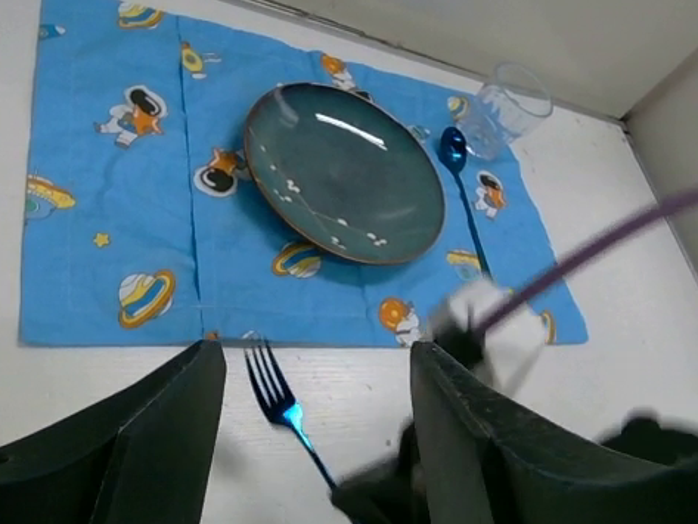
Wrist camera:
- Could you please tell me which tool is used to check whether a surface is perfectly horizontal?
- A spirit level
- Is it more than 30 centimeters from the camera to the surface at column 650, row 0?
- Yes.
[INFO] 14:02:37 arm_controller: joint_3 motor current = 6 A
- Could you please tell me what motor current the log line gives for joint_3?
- 6 A
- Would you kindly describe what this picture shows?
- A dark teal plate and a blue spoon rest on a blue space-themed cloth, with a clear cup at its edge, a blue fork in front of it, and dark gripper fingers in the foreground.
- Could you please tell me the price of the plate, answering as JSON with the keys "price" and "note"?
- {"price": null, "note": "The price can't be told from the photo."}
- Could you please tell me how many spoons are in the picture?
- One spoon
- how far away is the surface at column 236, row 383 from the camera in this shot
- About 42.4 centimeters.
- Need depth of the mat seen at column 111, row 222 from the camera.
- About 44.0 centimeters.
